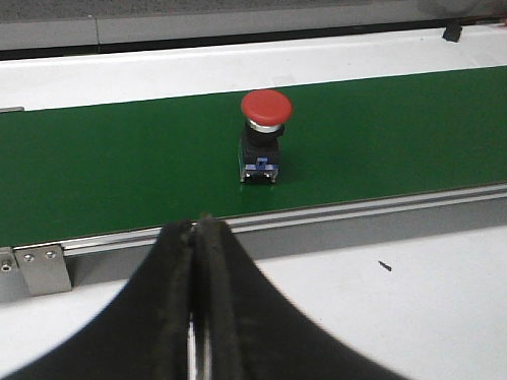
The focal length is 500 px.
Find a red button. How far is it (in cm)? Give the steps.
Location: (266, 107)
Edge pixels: (241, 107), (292, 107)
Span in pixels = 292 − 241 = 51 px
Actual span ≈ 3.8 cm
Distance from the camera = focal length × actual span ÷ span in pixels = 500 × 3.8 ÷ 51 = 37.3 cm
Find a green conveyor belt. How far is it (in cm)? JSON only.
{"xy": [17, 178], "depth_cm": 41.5}
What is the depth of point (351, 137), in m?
0.463
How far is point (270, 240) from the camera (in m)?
0.469
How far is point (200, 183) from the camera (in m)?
0.420
